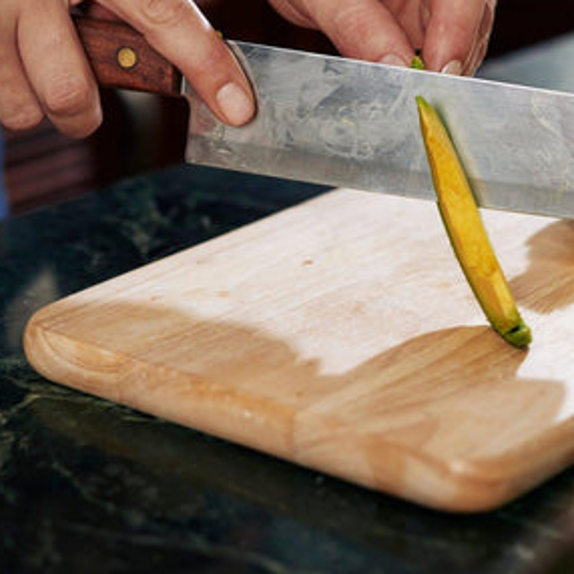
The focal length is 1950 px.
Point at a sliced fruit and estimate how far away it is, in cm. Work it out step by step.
Position in the image: (468, 229)
Edge pixels: (416, 97), (516, 346)
Apparent size = sqrt((516 - 416)^2 + (346 - 97)^2) = 268 px
Actual size: about 9.4 cm
Distance = focal length * actual size / apparent size = 1950 * 9.4 / 268 = 68.4 cm
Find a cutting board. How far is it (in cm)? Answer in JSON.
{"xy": [422, 348], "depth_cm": 66.7}
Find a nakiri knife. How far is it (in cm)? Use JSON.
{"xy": [386, 125], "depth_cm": 71.6}
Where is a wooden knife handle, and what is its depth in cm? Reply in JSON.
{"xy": [101, 53], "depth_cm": 71.9}
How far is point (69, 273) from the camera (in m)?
0.76
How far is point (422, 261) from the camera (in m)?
0.74
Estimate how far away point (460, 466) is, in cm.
59.0
